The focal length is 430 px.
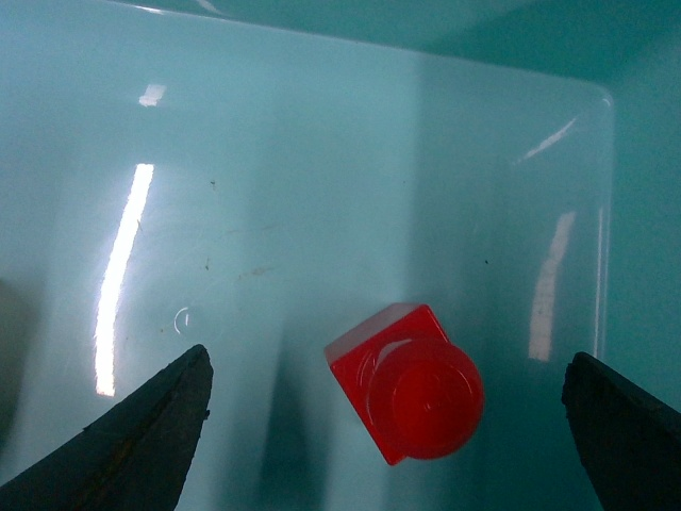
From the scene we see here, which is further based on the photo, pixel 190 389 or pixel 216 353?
pixel 216 353

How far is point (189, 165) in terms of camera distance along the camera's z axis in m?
0.146

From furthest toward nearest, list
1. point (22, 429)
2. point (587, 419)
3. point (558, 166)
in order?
point (558, 166) → point (22, 429) → point (587, 419)

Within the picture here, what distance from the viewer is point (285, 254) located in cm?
14.6

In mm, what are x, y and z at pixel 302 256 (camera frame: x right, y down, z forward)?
(-14, -4, 146)

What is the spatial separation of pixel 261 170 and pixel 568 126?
11.6 centimetres

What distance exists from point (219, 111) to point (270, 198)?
36mm

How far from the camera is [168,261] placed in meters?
0.142

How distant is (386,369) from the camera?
97 millimetres

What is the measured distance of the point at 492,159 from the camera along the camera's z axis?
15.6 centimetres

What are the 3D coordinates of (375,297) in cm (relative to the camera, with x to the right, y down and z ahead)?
(1.1, 1.1, 14.7)

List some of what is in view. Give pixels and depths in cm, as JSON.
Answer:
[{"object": "red block", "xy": [410, 383], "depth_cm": 9.3}]

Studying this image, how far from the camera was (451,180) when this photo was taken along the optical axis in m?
0.154

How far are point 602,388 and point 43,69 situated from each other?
18.8 centimetres

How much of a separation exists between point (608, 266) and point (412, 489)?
0.352 feet

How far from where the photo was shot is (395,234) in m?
0.150

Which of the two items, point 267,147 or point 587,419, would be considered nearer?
point 587,419

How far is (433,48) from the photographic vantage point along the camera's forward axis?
151 mm
